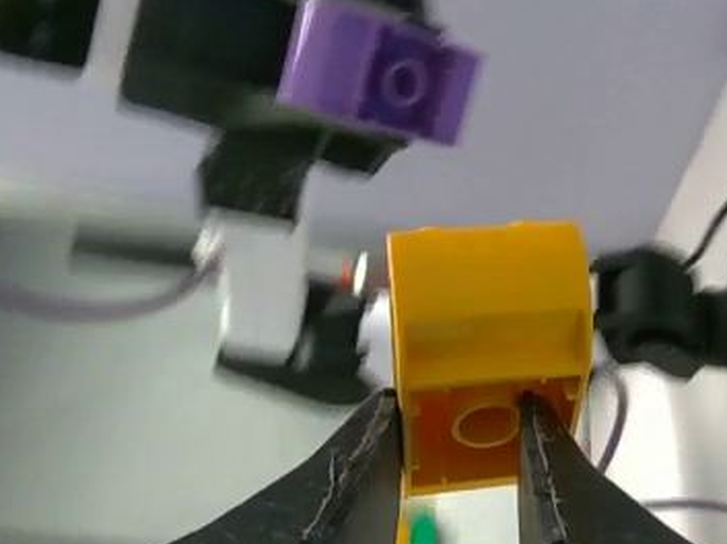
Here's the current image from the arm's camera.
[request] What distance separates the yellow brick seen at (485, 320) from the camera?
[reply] About 5 in from the camera.
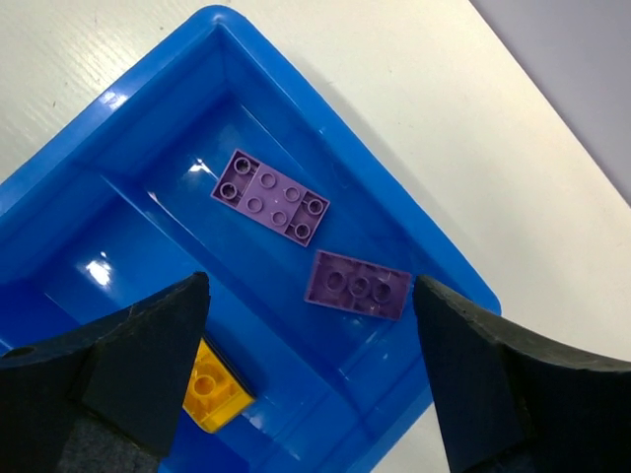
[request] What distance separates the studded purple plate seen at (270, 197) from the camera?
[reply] About 9 in from the camera.
